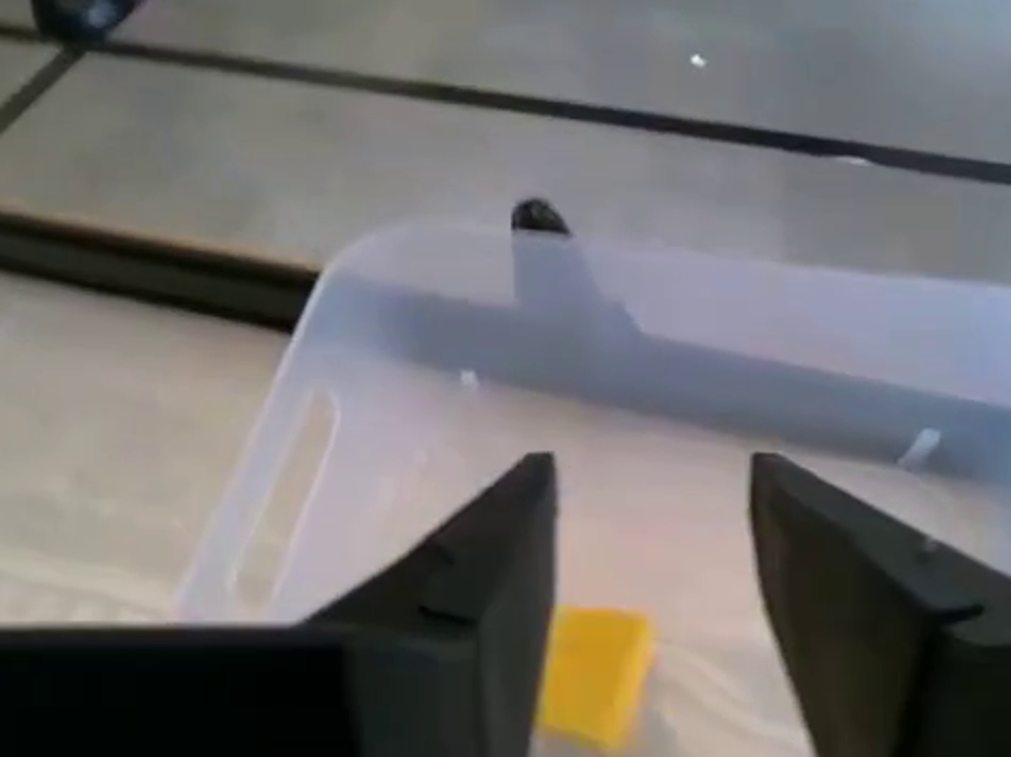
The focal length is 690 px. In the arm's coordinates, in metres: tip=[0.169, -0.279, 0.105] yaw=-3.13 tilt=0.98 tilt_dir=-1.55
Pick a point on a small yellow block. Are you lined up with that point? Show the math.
Small yellow block: at (590, 724)
Spot straight below the gripper: (622, 651)
Error right in the picture ≈ -0.008 m
Error up in the picture ≈ -0.018 m
Picture right, in the arm's axes = (cos(yaw), sin(yaw)) = (cos(-3.13), sin(-3.13)) = (-1.000, -0.012)
Picture up, in the arm's axes = (-sin(yaw), cos(yaw)) = (0.012, -1.000)
Move = error right × picture right + error up × picture up = -0.008 × (-1.000, -0.012) + (-0.018) × (0.012, -1.000) = (0.008, 0.018) m
Target = tip + move = (0.169, -0.279) + (0.008, 0.018) = (0.177, -0.261) m
Length of the move = √(0.008² + 0.018²) = 0.01970 m
Lined up (within 0.02 m)? 0.01970 < 0.02, so yes
